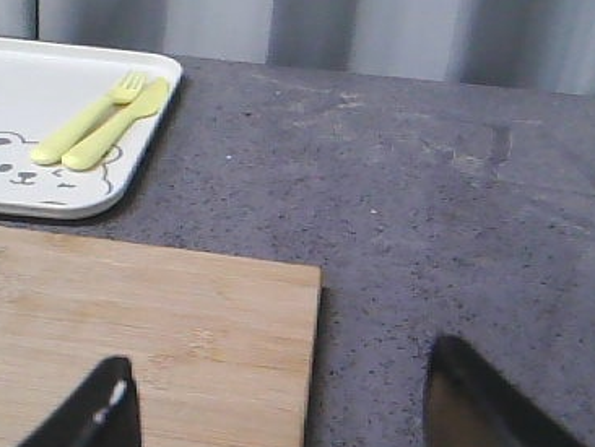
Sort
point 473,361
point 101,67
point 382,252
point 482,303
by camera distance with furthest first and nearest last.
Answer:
point 101,67
point 382,252
point 482,303
point 473,361

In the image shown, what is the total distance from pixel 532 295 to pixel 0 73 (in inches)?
18.04

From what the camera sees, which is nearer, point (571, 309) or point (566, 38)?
point (571, 309)

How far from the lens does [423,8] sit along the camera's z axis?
2.380ft

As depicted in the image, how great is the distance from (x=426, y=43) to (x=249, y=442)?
0.51 m

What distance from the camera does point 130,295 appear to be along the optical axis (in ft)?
1.32

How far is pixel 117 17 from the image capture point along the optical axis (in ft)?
2.52

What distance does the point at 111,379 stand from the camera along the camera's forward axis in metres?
0.10

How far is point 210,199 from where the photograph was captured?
0.52 meters

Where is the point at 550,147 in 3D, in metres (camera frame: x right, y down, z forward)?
(0.198, -0.060, 0.633)

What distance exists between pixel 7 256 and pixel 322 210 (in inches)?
7.84

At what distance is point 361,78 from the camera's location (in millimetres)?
727

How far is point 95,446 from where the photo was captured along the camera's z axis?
3.45 inches

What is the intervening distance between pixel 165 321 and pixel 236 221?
0.13 meters

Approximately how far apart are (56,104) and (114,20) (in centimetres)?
18.5

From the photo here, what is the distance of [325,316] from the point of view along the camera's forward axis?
1.404 feet

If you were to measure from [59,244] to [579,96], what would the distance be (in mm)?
500

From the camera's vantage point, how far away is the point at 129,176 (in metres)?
0.51

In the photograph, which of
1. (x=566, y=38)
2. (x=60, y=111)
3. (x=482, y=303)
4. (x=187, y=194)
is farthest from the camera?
(x=566, y=38)

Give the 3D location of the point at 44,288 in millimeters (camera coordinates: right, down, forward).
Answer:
(-127, 33, 401)

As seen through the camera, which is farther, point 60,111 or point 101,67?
point 101,67

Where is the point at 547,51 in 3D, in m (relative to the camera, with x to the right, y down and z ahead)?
(0.228, -0.158, 0.737)
